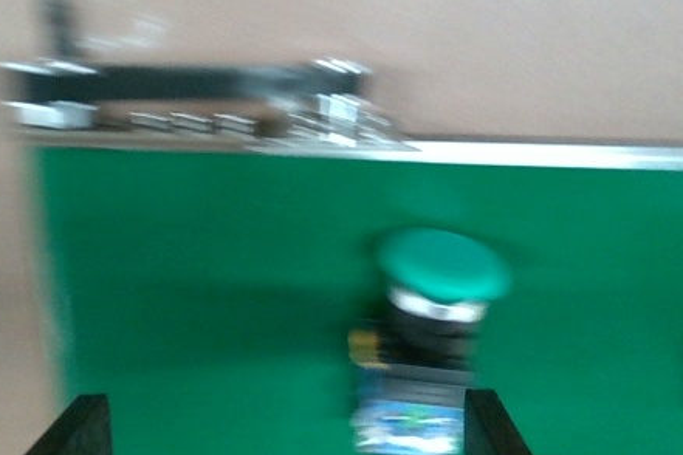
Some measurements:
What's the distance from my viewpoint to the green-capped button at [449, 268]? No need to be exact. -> around 8 inches
